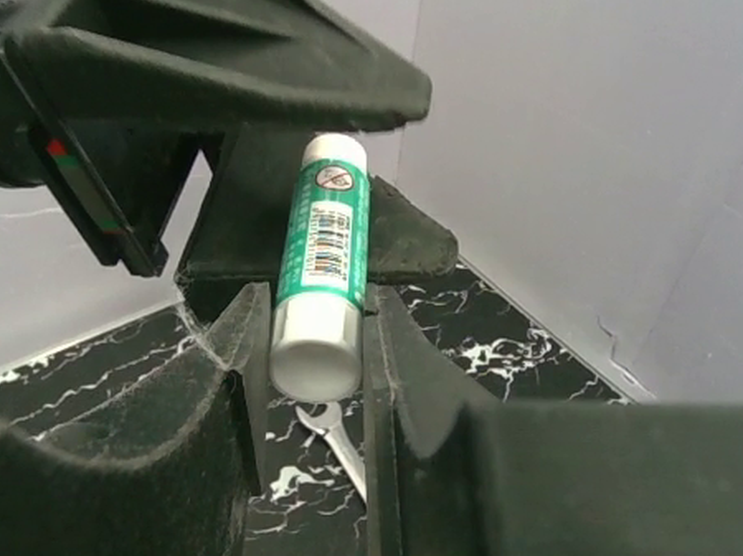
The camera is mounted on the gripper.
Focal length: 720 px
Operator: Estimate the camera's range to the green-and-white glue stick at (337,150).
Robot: Its depth is about 0.176 metres.
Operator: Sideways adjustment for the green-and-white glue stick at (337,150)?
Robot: 0.004 metres right to line up with the green-and-white glue stick at (337,150).
